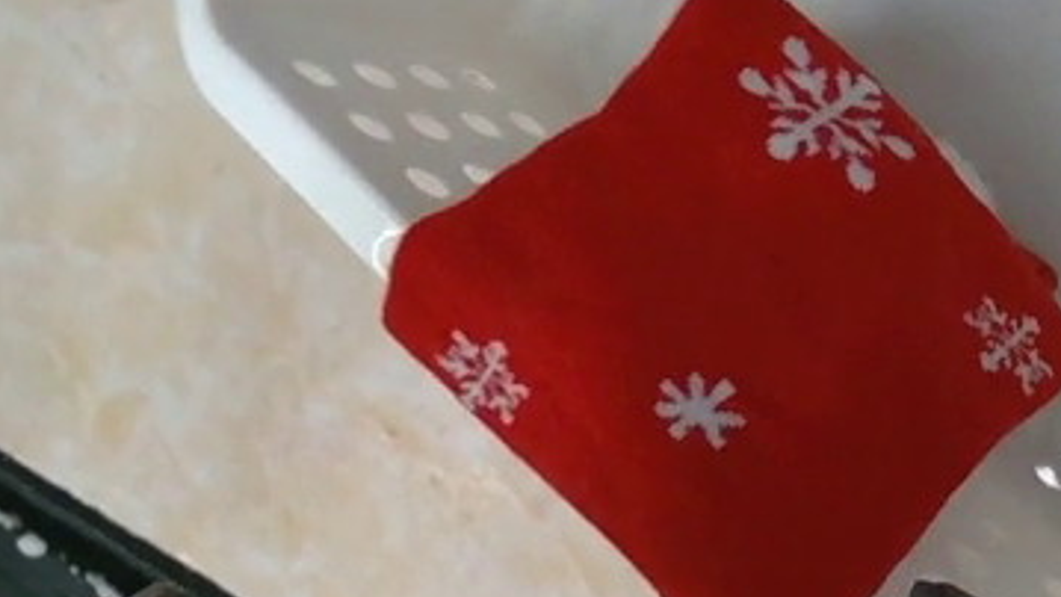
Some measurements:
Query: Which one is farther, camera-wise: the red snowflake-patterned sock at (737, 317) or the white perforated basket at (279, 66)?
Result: the white perforated basket
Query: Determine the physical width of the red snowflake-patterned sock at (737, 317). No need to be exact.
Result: ~7cm
